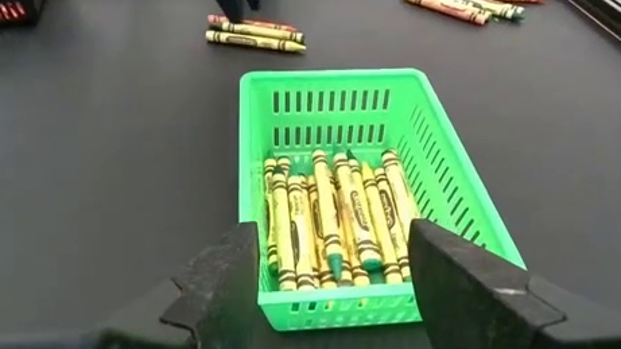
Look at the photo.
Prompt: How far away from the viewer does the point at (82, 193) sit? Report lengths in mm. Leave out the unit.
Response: 266

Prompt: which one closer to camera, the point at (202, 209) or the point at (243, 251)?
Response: point at (243, 251)

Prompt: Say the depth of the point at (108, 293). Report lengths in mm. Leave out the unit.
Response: 221

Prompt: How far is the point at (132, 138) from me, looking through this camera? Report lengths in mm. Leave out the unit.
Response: 303

